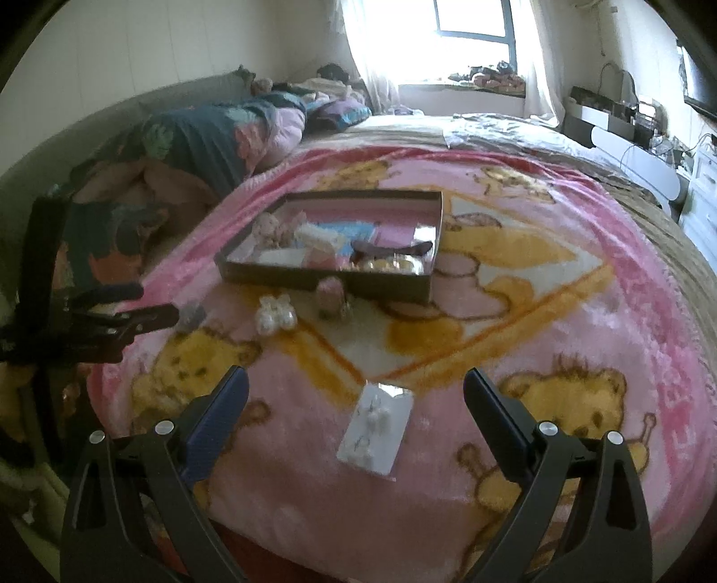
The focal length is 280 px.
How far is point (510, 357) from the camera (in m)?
0.22
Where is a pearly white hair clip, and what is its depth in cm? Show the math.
Position in the image: (274, 314)
Edges: (255, 319), (294, 308)
Apparent span = sqrt((294 - 255)^2 + (319 - 308)^2) = 41 px
Real span ≈ 4.3 cm
Depth = focal length * real span / apparent span = 280 * 4.3 / 41 = 29.4 cm
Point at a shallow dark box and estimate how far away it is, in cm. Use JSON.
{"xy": [322, 280], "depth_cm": 31.0}
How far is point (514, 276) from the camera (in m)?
0.30
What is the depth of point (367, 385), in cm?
20.8
